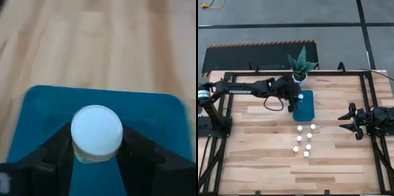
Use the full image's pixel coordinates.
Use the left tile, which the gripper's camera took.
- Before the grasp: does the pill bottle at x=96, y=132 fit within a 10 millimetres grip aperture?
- no
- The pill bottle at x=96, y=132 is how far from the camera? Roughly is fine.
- I'd say 9 centimetres.
